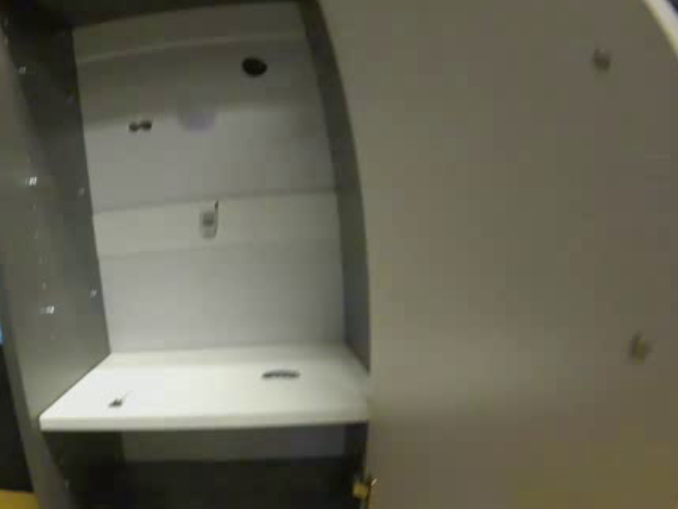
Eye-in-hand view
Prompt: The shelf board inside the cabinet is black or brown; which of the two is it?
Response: White

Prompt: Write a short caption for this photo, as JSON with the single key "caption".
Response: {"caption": "A view into an open cabinet with a shelf and a large plain panel to the right"}

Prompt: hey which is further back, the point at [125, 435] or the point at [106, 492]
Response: The point at [125, 435].

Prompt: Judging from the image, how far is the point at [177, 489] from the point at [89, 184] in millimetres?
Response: Approximately 492 millimetres.

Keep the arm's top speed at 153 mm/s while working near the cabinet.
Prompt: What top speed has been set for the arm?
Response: 153 mm/s

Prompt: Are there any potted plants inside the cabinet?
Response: No, there are no potted plants in it.

